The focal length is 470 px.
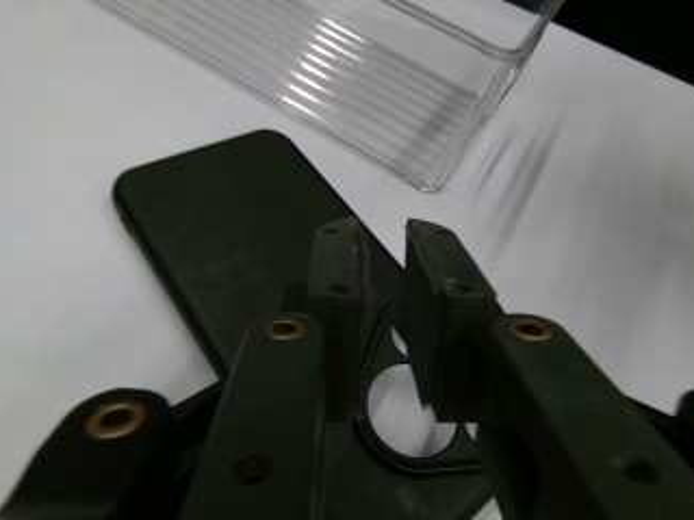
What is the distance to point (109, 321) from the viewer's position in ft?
0.504

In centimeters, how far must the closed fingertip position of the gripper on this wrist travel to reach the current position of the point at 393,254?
8.2

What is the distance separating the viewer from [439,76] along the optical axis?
27.6cm

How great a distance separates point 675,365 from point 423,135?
0.153 m

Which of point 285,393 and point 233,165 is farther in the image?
point 233,165

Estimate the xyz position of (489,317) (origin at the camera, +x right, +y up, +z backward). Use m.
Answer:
(0.024, -0.010, -0.079)

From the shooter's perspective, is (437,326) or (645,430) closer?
(645,430)

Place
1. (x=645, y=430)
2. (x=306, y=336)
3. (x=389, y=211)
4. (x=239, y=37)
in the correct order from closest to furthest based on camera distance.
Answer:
(x=645, y=430) < (x=306, y=336) < (x=389, y=211) < (x=239, y=37)

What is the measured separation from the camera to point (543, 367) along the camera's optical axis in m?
0.065

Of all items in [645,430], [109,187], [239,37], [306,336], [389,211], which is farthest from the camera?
[239,37]

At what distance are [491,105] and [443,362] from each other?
137 mm

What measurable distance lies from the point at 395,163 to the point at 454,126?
0.165ft

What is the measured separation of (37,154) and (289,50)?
0.138 m

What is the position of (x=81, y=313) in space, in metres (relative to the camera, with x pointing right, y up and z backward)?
(-0.086, -0.017, -0.153)

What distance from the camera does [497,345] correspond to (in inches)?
2.81

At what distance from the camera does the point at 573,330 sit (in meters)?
0.193

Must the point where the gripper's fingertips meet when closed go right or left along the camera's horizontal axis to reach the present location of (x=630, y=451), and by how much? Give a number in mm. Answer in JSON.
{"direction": "right", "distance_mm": 20}

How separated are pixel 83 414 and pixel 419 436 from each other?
116 millimetres

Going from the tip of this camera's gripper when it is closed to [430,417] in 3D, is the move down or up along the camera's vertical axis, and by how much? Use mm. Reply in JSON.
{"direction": "down", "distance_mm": 45}

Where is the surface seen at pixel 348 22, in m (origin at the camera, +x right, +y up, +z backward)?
(0.001, 0.147, -0.290)

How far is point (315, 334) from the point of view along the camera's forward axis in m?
0.075

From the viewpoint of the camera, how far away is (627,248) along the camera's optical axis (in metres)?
0.229

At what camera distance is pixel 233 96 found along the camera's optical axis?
0.230m

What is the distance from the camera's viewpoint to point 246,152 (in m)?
0.196

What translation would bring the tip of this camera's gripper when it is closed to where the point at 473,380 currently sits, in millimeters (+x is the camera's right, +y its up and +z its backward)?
(11, -13, 32)

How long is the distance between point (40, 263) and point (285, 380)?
0.136m

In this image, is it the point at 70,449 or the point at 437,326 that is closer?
the point at 70,449
